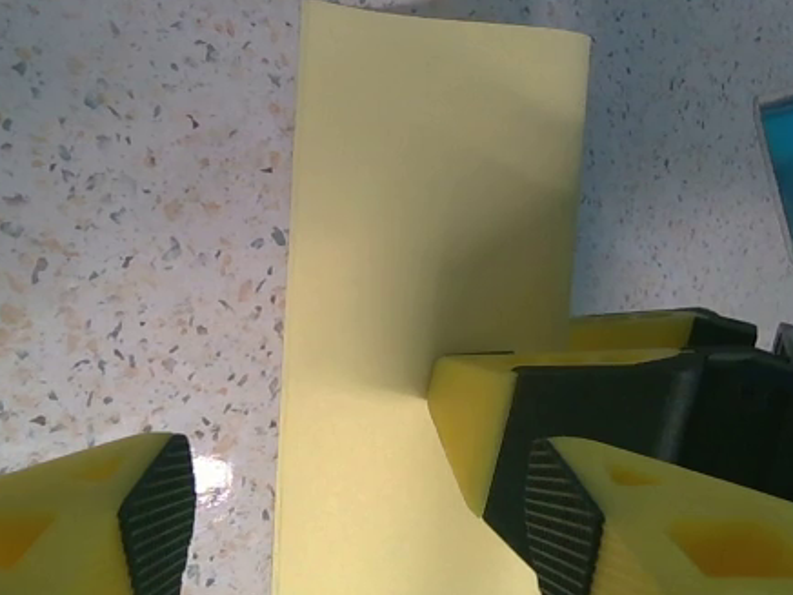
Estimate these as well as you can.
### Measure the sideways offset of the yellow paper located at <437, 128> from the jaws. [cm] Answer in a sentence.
Taken left-right from the claw, the yellow paper located at <437, 128> is located 2.0 centimetres to the right.

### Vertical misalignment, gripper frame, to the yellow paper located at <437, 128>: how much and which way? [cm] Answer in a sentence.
In end-effector coordinates, the vertical delta from the gripper's pointing axis to the yellow paper located at <437, 128> is 0.4 centimetres up.

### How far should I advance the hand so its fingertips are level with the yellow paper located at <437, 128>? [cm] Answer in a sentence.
The along-axis distance from the fingertips to the yellow paper located at <437, 128> works out to 11.6 centimetres.

